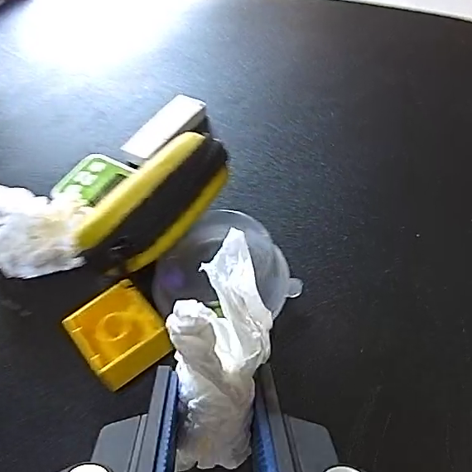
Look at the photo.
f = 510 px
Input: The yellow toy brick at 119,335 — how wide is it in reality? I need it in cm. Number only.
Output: 3.4
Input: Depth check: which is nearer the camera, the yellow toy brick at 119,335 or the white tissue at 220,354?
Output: white tissue
